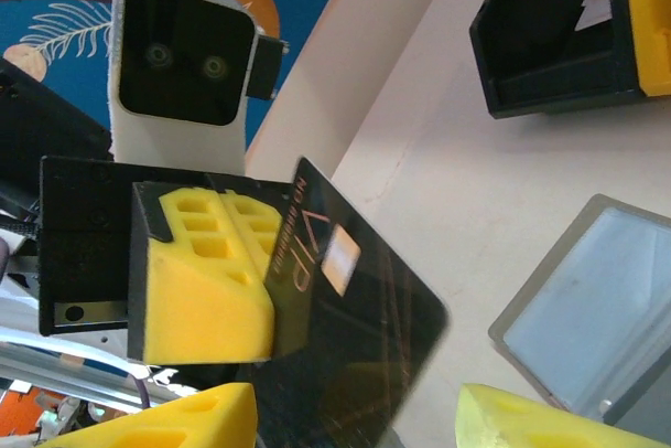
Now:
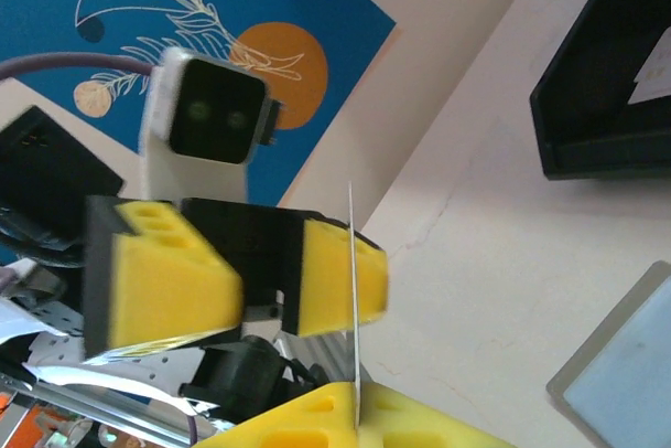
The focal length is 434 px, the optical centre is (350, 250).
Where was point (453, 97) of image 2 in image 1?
[412, 41]
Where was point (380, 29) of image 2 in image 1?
out of view
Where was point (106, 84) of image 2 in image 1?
[38, 47]
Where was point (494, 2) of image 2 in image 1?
out of view
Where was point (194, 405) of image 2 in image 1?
[156, 372]
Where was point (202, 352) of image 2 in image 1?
hidden
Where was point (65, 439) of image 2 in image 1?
[55, 416]
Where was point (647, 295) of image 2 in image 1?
[585, 230]
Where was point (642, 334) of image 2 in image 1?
[578, 271]
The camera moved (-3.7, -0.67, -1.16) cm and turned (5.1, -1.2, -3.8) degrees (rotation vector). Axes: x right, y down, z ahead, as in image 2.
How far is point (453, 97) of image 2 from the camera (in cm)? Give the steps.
Same point in image 1: (412, 41)
Lens distortion: small
With the camera's turn undone = (412, 41) rotated by (-5.1, 1.2, 3.8) degrees = (431, 91)
Shift in x = 431 − 453 = -22 px
Pixels from centre = 431 − 350 = 81 px
Depth = (focal length × move right − pixels from centre × move ahead) ÷ shift = (434 × (-3.7) − 81 × (-1.16)) ÷ (-22) = (-1605.8 − (-93.96)) ÷ (-22) = -1511.84 ÷ (-22) = 68.7 cm
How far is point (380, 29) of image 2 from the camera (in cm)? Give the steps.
Same point in image 1: out of view, so can't triangulate
Estimated depth ≈ 71.7 cm
